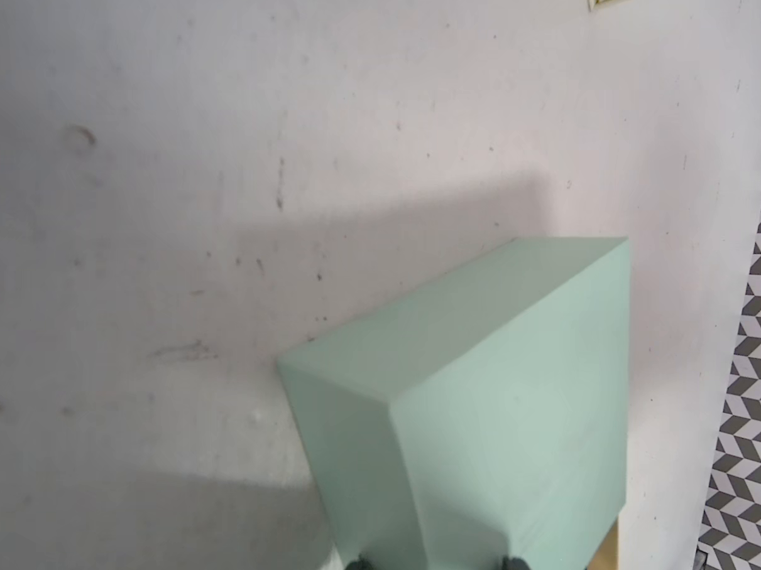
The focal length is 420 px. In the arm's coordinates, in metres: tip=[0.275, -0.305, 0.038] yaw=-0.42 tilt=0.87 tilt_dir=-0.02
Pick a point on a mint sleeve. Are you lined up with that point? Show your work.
Mint sleeve: at (492, 386)
Where the gripper would land if lowered straight down: (403, 564)
Offset right in the picture ≈ 0.008 m
Offset up in the picture ≈ 0.041 m
Picture right, in the arm's axes = (cos(yaw), sin(yaw)) = (cos(-0.42), sin(-0.42)) = (0.913, -0.408)
Picture up, in the arm's axes = (-sin(yaw), cos(yaw)) = (0.408, 0.913)
Move = offset right × picture right + offset up × picture up = 0.008 × (0.913, -0.408) + 0.041 × (0.408, 0.913) = (0.024, 0.034) m
Target = tip + move = (0.275, -0.305) + (0.024, 0.034) = (0.299, -0.271) m
Length of the move = √(0.024² + 0.034²) = 0.042 m
Lined up (within 0.02 m)? 0.042 ≥ 0.02, so no
